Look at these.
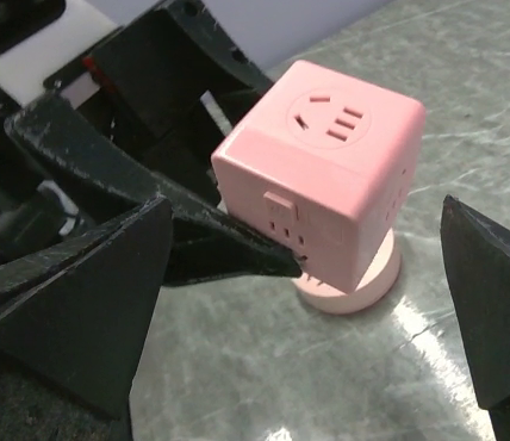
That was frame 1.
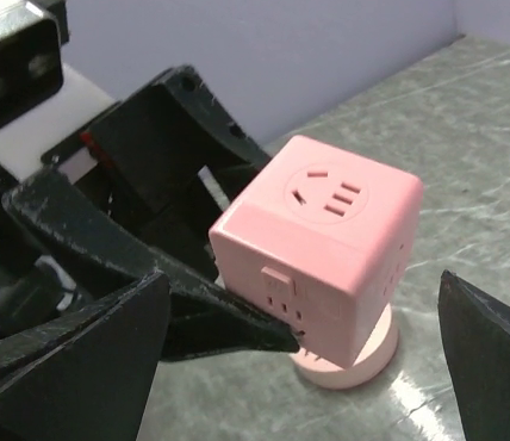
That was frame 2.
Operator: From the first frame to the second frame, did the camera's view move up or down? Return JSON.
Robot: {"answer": "up"}
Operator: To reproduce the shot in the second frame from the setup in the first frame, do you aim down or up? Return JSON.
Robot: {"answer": "up"}
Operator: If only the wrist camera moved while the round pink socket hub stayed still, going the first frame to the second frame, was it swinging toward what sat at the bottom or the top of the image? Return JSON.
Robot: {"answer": "the top"}
